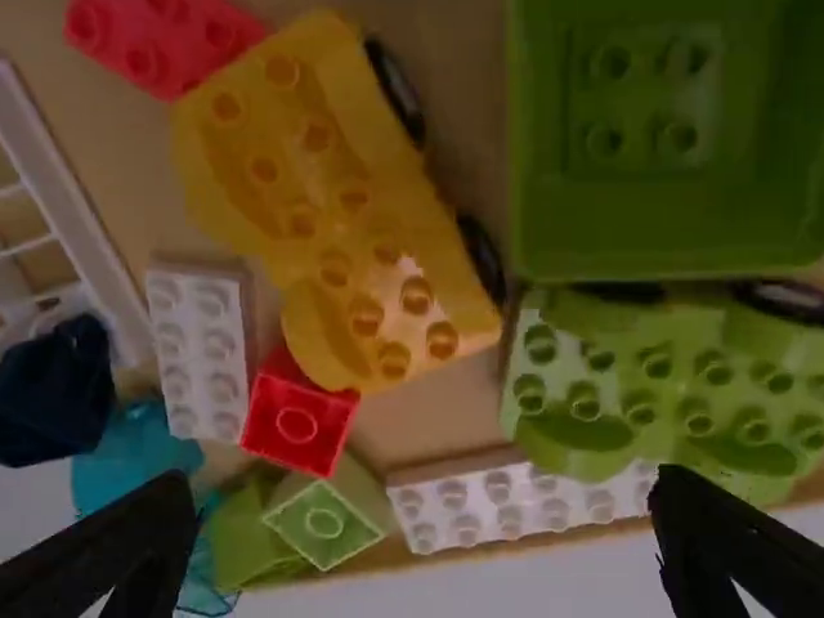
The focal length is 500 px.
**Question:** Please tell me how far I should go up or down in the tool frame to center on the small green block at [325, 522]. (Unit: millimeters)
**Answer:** 71 mm down

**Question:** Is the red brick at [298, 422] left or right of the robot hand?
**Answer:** Left

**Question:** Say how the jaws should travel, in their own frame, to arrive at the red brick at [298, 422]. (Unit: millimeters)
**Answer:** 40 mm to the left; 29 mm down; 59 mm forward

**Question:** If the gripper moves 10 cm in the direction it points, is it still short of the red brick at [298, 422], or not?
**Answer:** No

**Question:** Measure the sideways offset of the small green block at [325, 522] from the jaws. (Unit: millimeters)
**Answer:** 35 mm to the left

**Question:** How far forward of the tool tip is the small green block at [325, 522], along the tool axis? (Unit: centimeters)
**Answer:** 5.6 cm

